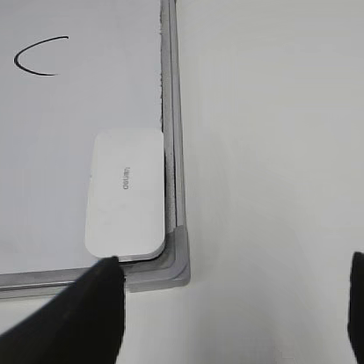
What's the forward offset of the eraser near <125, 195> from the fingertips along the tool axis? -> Approx. 8.8 in.
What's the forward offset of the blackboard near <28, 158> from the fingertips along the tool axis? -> Approx. 11.1 in.
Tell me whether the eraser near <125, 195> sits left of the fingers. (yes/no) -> Yes.
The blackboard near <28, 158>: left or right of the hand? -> Going by the photo, left.
